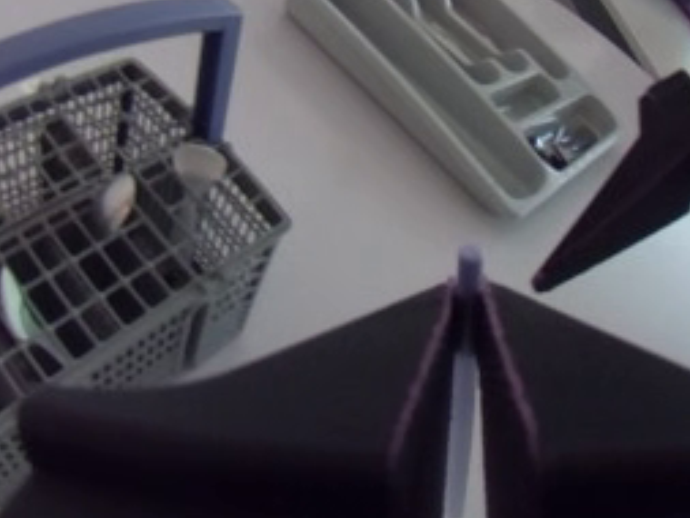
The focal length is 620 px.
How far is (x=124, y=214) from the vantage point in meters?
0.27

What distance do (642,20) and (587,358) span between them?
1242mm

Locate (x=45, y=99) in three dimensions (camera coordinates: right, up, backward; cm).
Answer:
(-16.9, 7.9, -30.6)

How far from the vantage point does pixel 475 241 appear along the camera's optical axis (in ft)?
1.74

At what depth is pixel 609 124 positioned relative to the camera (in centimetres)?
68.7

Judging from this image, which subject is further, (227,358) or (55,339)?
(227,358)

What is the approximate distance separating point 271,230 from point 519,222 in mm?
322

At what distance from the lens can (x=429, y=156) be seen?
57.4 cm

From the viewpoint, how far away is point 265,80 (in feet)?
1.84

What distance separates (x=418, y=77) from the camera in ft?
2.05

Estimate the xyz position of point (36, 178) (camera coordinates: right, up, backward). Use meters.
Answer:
(-0.157, 0.033, -0.284)

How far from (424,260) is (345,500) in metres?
0.46

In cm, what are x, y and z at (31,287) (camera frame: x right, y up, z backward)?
(-13.8, -1.8, -24.7)

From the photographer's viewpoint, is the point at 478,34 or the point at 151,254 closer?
the point at 151,254

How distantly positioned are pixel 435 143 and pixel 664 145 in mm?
369

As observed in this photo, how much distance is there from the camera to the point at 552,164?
605mm

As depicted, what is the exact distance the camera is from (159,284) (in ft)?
0.91

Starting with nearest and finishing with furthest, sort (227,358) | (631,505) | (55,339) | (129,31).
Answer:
(631,505)
(129,31)
(55,339)
(227,358)

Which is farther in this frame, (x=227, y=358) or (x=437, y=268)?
(x=437, y=268)

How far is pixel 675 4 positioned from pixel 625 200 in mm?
1355

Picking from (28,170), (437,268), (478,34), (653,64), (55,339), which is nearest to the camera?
(55,339)

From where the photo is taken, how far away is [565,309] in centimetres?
51.6

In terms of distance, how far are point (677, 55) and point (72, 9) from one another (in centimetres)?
104.4
